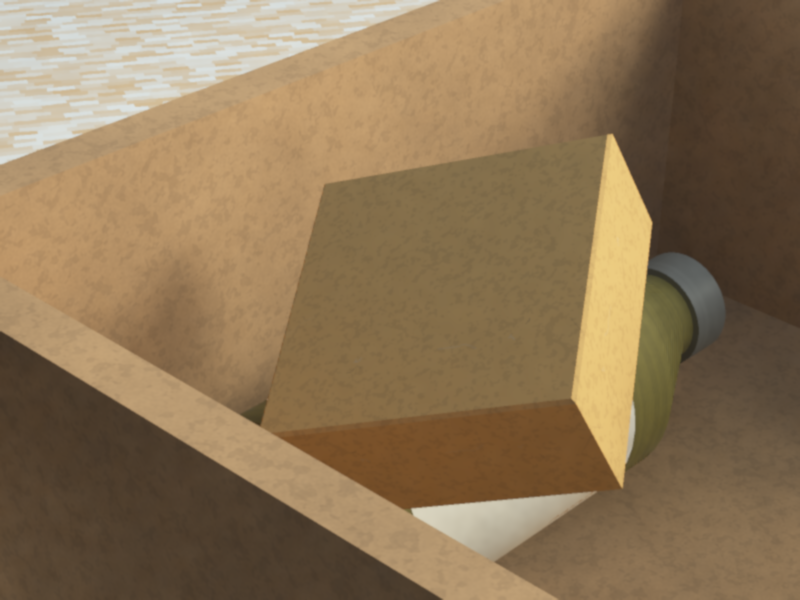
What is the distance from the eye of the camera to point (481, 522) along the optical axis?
17.22 inches

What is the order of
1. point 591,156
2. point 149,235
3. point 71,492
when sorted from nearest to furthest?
point 71,492
point 591,156
point 149,235

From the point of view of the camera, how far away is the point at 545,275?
382 mm

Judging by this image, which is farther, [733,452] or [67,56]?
[67,56]

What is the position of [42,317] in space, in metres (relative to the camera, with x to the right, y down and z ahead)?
(-0.068, 0.003, 0.355)

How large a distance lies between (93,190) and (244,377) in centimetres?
8.3

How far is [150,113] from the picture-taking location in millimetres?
437

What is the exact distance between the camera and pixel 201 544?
32.8cm

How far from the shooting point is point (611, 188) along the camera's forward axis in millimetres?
397

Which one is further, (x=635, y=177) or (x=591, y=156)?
(x=635, y=177)

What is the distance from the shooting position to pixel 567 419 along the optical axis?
36.1cm

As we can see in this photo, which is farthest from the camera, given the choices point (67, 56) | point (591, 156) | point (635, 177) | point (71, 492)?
point (67, 56)

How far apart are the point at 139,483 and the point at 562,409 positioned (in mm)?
83

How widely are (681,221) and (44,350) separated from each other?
12.05 inches

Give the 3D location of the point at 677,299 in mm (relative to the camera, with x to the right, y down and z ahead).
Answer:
(77, 0, 517)

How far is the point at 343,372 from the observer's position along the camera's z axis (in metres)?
0.387

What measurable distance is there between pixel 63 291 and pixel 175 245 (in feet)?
0.110

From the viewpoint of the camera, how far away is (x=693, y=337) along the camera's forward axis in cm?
52.1

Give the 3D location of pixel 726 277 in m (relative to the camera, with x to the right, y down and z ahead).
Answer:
(0.106, -0.007, 0.600)

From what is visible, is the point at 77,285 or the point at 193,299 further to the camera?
the point at 193,299

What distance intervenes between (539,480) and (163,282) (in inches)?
4.56

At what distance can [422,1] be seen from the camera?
2.513m

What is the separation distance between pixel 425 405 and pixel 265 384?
0.124 metres
